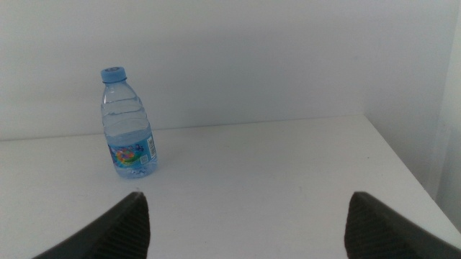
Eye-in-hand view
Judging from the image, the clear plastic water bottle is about 16.8 cm long.
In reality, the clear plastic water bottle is 6.3 cm wide.
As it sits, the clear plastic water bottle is 16.1 cm tall.
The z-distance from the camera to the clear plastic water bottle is 47.7 cm.
